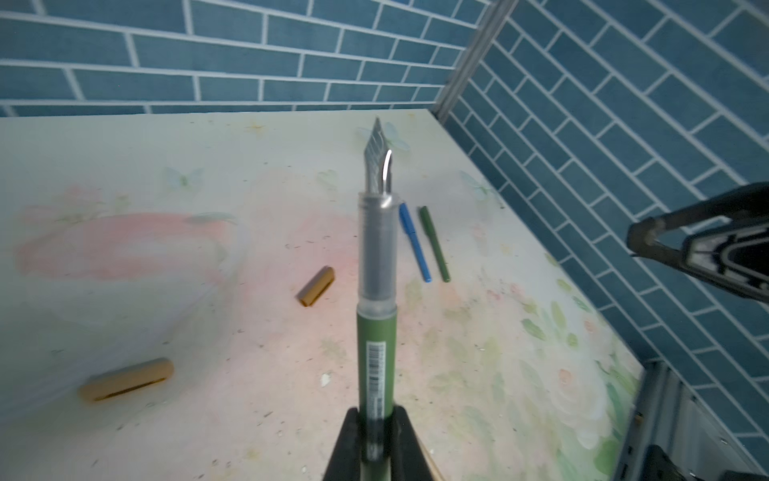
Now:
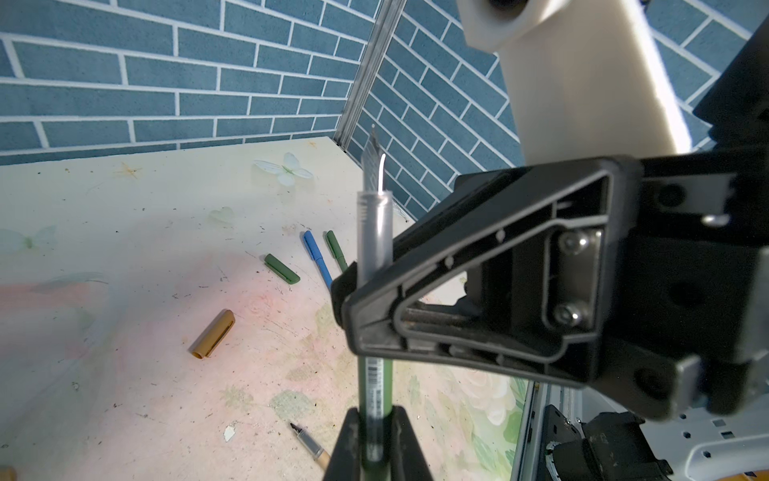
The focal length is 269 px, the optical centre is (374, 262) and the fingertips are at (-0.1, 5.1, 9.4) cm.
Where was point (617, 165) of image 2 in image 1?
out of view
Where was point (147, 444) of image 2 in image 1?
[262, 371]
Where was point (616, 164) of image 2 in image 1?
out of view
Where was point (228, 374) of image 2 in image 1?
[327, 326]
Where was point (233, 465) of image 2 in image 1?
[327, 409]
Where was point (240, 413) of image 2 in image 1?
[334, 364]
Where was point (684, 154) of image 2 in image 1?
out of view
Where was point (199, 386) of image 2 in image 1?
[303, 331]
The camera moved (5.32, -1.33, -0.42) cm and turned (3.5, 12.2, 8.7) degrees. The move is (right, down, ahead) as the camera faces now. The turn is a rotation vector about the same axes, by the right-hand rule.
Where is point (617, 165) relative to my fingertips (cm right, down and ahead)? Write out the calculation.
Match in image 1: out of view, so can't triangulate
Depth by eye ≈ 7.9 cm
Right of the camera ≈ 7.2 cm
Down from the camera ≈ -2.7 cm
From the fingertips = (right, down, depth) - fingertips = (7.2, -2.7, 7.9) - (-0.1, 5.1, 9.4) = (7.3, -7.8, -1.5) cm
Between the fingers? no
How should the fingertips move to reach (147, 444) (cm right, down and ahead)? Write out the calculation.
Match in image 1: (262, 371)
Lens distortion: small
Without the rotation = (262, 371) rotated by (-3.5, -12.2, -8.7) degrees = (205, 428)
Shift in x = 205 - 147 = 58 px
Pixels from centre = 205 - 374 = -169 px
Depth = (focal length × move right - pixels from centre × move ahead) / shift = (269 × 5.32 - (-169) × (-0.42)) / 58 = (1431.08 - 70.98) / 58 = 1360.1 / 58 = 23.4 cm
Right of the camera ≈ -19.7 cm
Down from the camera ≈ 14.7 cm
From the fingertips = (right, down, depth) - fingertips = (-19.7, 14.7, 23.4) - (-0.1, 5.1, 9.4) = (-19.6, 9.6, 14.0) cm
Between the fingers? no
